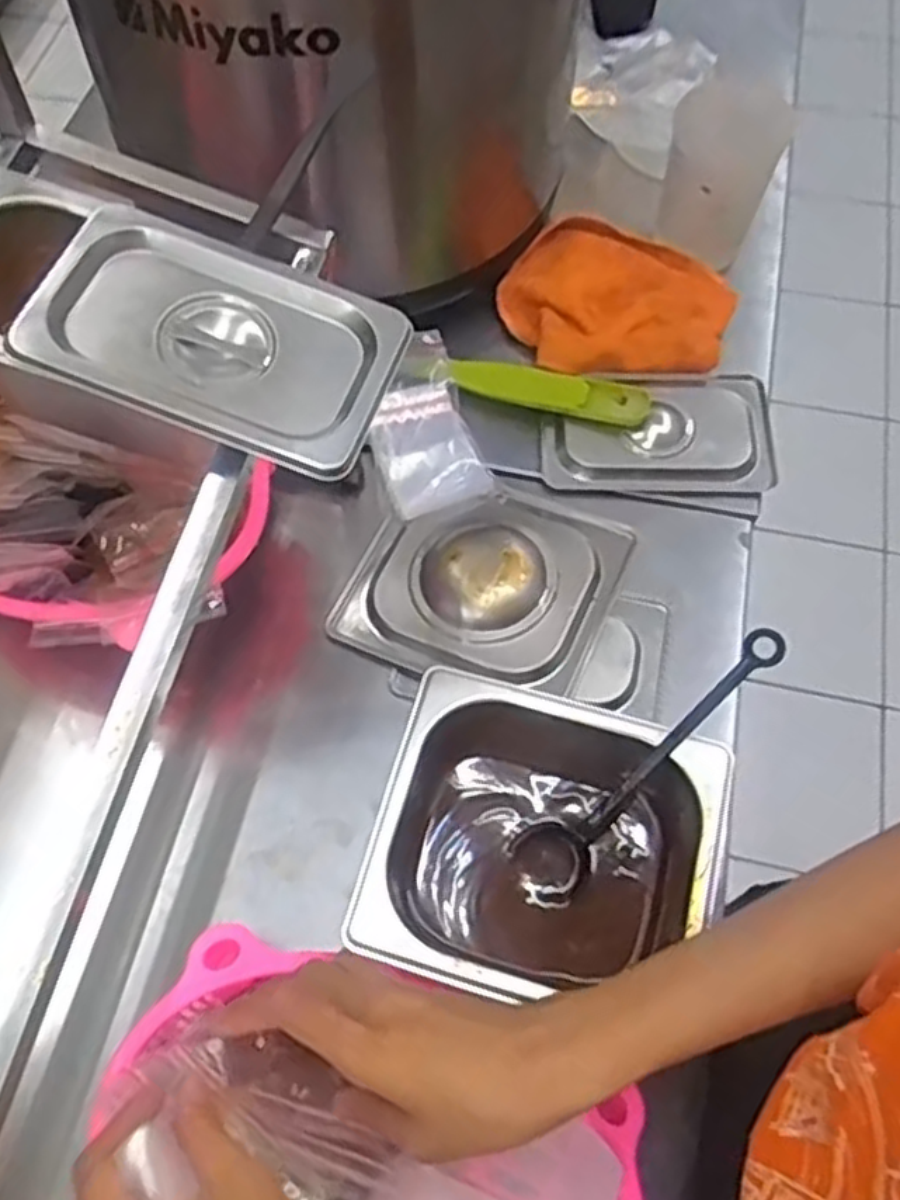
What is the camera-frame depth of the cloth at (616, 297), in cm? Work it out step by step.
Opposite edges: (496, 296), (736, 296)
True span across the line of sight ≈ 19.3 cm
Span in pixels = 736 - 496 = 240 px
Focal length ≈ 910 px
Distance from the camera = focal length · true span / span in pixels = 910 · 19.3 / 240 = 73.2 cm
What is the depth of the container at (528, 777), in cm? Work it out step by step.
Opposite edges: (378, 809), (717, 905)
True span across the line of sight ≈ 19.7 cm
Span in pixels = √((717 - 378)² + (905 - 809)²) = 352 px
Distance from the camera = focal length · true span / span in pixels = 910 · 19.7 / 352 = 50.9 cm
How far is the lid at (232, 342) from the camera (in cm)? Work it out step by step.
Opposite edges: (46, 275), (380, 404)
True span across the line of sight ≈ 17.4 cm
Span in pixels = √((380 - 46)² + (404 - 275)²) = 358 px
Distance from the camera = focal length · true span / span in pixels = 910 · 17.4 / 358 = 44.2 cm
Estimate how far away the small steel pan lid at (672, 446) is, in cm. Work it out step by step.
Opposite edges: (539, 436), (770, 436)
True span across the line of sight ≈ 17.4 cm
Span in pixels = 770 - 539 = 231 px
Distance from the camera = focal length · true span / span in pixels = 910 · 17.4 / 231 = 68.5 cm
